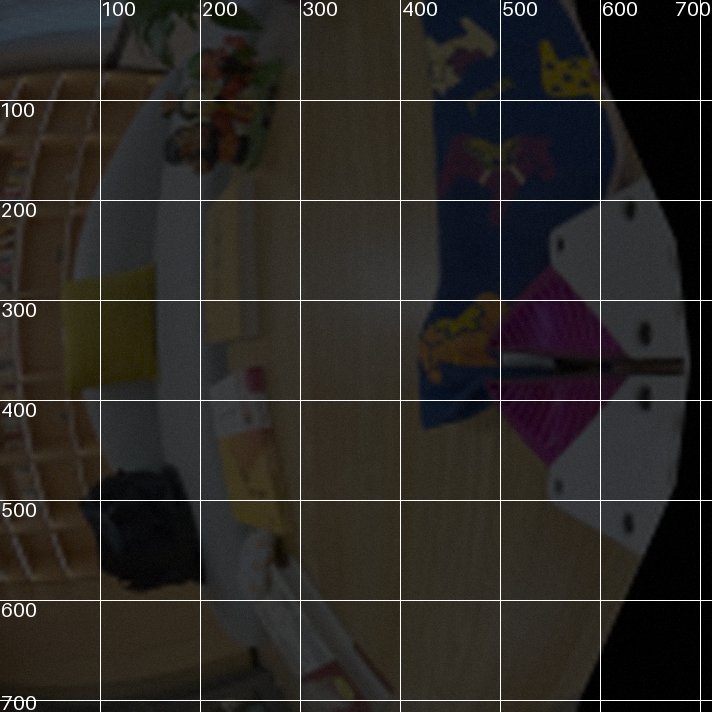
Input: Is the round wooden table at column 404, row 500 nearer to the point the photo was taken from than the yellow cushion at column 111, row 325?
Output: Yes
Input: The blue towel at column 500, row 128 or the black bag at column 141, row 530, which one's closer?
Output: The blue towel
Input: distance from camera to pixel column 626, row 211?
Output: Around 0.068 m
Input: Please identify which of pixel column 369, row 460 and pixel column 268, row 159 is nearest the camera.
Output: Pixel column 369, row 460
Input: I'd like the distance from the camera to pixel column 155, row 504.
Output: Around 0.919 m
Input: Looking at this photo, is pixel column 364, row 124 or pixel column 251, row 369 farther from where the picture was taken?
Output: Pixel column 251, row 369
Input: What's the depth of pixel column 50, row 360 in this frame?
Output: Around 2.051 m
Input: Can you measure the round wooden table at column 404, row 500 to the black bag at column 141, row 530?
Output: Around 0.903 m
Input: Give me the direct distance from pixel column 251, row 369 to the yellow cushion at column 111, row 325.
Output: Around 0.955 m
